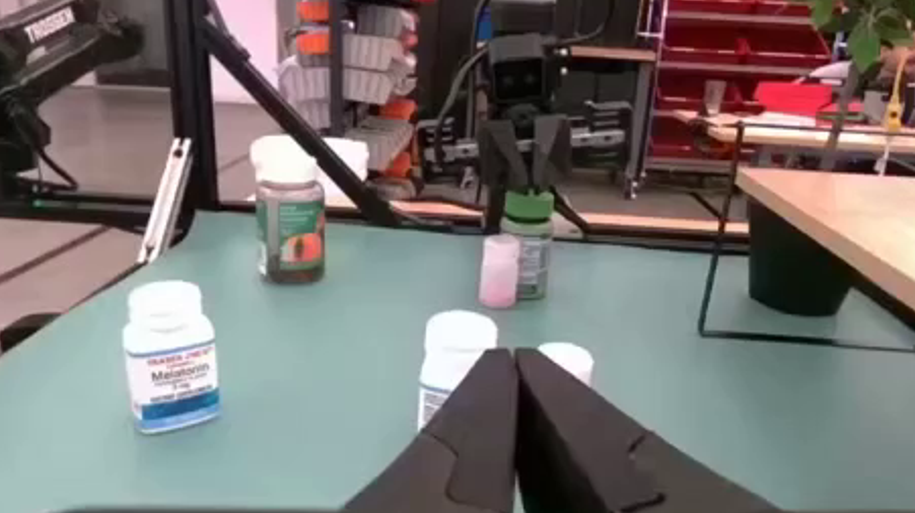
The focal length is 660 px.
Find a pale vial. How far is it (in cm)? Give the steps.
Position in the image: (500, 268)
Endpoints: (496, 307), (502, 235)
Span in the image = sqrt((502 - 496)^2 + (307 - 235)^2) = 72 px
True span ≈ 6.6 cm
Depth = focal length * true span / span in the image = 660 * 6.6 / 72 = 60.5 cm
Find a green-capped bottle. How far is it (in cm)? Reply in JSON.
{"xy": [528, 240], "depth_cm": 59.3}
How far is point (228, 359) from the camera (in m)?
0.481
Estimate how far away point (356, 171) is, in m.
0.765
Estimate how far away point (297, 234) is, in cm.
60.4
